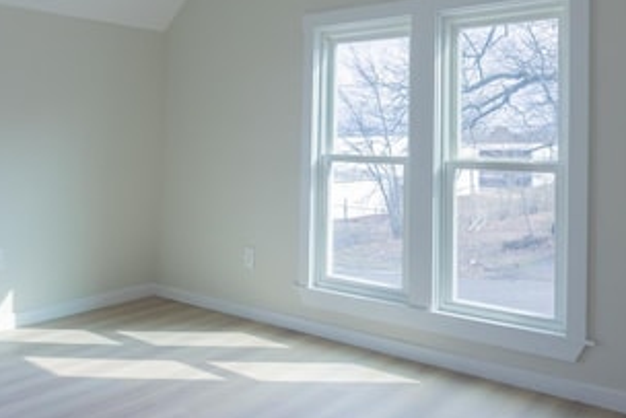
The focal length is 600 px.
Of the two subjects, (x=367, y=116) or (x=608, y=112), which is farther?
(x=367, y=116)

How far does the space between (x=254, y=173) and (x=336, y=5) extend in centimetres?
129

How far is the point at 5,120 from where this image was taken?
162 inches

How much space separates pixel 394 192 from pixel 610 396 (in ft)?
5.05

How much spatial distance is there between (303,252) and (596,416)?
6.38 ft

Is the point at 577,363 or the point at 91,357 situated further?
the point at 91,357

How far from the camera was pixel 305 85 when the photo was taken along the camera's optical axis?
3793 mm

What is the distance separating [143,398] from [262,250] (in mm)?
1289

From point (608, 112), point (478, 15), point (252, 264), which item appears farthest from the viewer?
point (252, 264)

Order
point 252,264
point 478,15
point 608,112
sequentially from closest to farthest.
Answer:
point 608,112, point 478,15, point 252,264

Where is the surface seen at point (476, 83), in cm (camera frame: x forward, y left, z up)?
(307, -88, 67)

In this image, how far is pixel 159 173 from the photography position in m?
4.93

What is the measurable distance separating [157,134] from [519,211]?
299 cm

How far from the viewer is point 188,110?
4.65 m

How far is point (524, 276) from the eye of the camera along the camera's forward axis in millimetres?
2960

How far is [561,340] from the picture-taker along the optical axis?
2758 mm

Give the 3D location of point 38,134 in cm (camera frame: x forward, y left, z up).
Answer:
(428, 175, 52)

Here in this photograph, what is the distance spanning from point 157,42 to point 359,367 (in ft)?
9.60

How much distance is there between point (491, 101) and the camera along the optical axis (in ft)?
9.88

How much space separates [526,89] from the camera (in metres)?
2.86

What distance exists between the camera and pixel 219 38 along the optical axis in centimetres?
436

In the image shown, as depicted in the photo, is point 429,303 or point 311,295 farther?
point 311,295

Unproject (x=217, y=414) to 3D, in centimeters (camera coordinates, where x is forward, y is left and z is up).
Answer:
(292, 39, -89)
